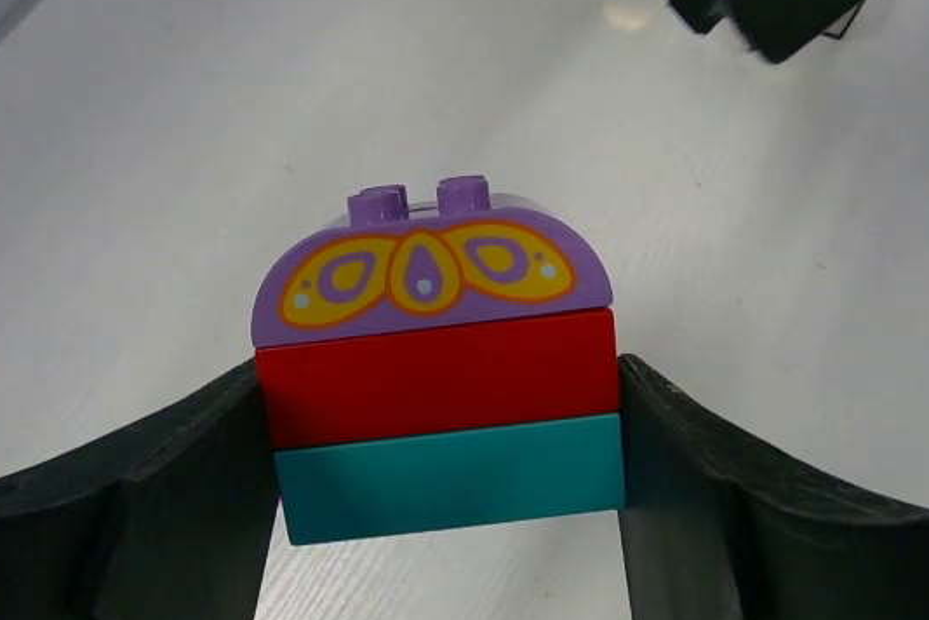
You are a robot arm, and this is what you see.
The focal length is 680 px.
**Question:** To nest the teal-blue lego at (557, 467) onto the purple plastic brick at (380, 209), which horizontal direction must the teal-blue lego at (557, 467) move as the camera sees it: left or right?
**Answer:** Left

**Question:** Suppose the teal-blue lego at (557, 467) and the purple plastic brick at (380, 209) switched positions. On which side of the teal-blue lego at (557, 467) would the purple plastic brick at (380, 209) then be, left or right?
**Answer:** Right

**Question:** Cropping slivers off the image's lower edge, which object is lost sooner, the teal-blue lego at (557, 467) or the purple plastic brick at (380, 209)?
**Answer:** The teal-blue lego

